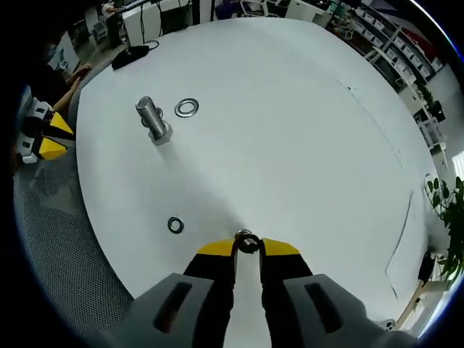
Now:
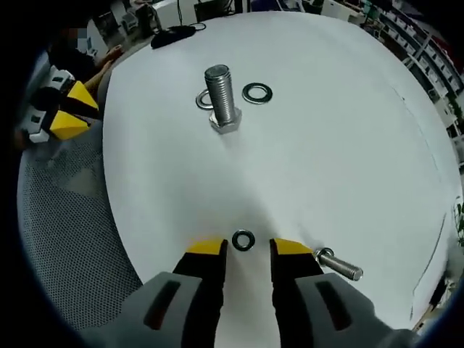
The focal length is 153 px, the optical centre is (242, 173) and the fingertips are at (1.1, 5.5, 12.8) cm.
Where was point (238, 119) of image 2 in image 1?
[169, 132]
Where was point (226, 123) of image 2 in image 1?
[160, 136]
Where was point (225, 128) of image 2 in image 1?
[160, 141]
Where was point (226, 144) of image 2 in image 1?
[162, 153]
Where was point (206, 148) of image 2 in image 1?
[149, 157]
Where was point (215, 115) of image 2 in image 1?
[151, 131]
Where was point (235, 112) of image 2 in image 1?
[165, 127]
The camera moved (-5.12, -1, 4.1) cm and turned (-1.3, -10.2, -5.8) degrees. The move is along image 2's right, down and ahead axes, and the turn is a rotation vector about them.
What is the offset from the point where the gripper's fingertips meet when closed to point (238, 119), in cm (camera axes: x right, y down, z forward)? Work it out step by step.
In image 1: (169, 132)
Lens distortion: too large to triangulate
Estimated depth ≈ 14.5 cm
Right of the camera ≈ -0.3 cm
Down from the camera ≈ -5.3 cm
From the fingertips = (right, down, depth) - fingertips = (-0.3, -5.3, 14.5) - (1.1, 5.5, 12.8) = (-1.4, -10.8, 1.7) cm
Between the fingers? no
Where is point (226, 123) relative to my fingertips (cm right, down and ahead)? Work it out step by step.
In image 1: (160, 136)
Lens distortion: too large to triangulate
Estimated depth ≈ 14.2 cm
Right of the camera ≈ -1.5 cm
Down from the camera ≈ -4.8 cm
From the fingertips = (right, down, depth) - fingertips = (-1.5, -4.8, 14.2) - (1.1, 5.5, 12.8) = (-2.6, -10.3, 1.4) cm
Between the fingers? no
